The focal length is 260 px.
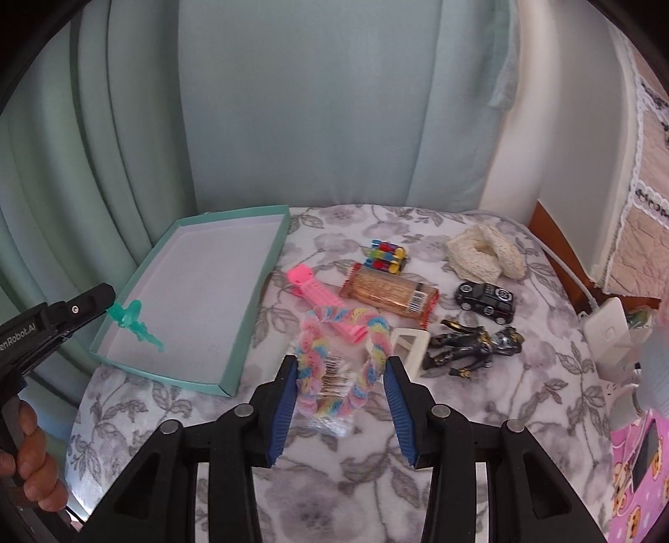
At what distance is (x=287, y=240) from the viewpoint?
1.180 ft

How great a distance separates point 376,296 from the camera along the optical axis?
24.7cm

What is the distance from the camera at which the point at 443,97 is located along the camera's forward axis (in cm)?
23.4

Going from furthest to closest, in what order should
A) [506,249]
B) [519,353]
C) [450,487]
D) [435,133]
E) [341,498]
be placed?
[435,133], [506,249], [519,353], [341,498], [450,487]

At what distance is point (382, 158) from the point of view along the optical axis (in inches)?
13.17

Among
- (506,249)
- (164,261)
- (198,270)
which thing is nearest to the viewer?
(506,249)

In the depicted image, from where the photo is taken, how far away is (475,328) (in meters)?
0.22

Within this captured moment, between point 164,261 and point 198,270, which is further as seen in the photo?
point 164,261

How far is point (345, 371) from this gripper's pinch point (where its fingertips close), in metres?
0.06

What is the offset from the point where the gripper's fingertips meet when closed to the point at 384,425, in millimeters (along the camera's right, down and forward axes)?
(35, 67, 53)

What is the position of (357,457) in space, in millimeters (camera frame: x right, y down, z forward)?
(14, 123, 166)

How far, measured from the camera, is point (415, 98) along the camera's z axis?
9.90 inches

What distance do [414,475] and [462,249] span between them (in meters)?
0.24

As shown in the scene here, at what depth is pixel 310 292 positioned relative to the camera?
256 mm

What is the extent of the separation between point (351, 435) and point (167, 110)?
0.51 metres

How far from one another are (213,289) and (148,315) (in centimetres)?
10.5

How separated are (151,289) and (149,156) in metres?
0.21

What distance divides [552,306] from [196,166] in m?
0.58

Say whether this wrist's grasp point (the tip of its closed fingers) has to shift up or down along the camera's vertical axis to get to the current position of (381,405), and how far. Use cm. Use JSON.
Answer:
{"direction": "down", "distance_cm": 5.4}

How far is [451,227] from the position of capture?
0.35 meters

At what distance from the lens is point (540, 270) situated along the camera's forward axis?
0.922ft

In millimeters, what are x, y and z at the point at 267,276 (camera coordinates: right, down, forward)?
(-83, -21, 293)

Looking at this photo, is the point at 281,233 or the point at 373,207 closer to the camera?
the point at 281,233

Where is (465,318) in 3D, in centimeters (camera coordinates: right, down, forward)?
(13.2, 2.5, 24.4)

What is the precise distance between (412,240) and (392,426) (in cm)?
24.4

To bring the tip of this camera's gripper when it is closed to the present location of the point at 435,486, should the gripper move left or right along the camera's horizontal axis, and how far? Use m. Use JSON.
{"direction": "right", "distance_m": 0.024}

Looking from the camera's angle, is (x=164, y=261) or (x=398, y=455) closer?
(x=398, y=455)
